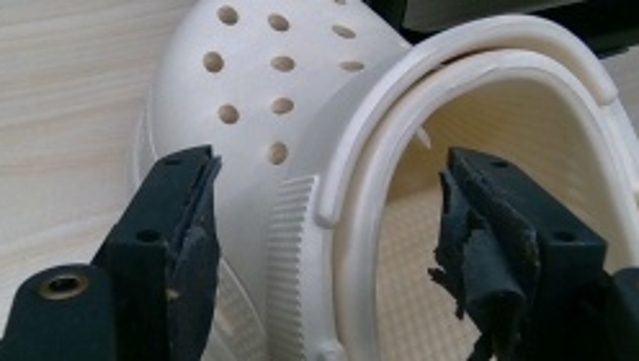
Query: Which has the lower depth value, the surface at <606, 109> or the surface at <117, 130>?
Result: Pretty sure it's the surface at <606, 109>.
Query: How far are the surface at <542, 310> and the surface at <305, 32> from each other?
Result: The distance is about 12.7 centimeters.
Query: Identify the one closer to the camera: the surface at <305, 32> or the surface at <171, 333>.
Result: The surface at <171, 333> is closer to the camera.
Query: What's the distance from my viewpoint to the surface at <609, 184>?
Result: Somewhere near 14.3 centimeters.
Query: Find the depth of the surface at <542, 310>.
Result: Depth: 7.7 centimeters.
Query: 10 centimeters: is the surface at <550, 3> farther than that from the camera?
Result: Yes
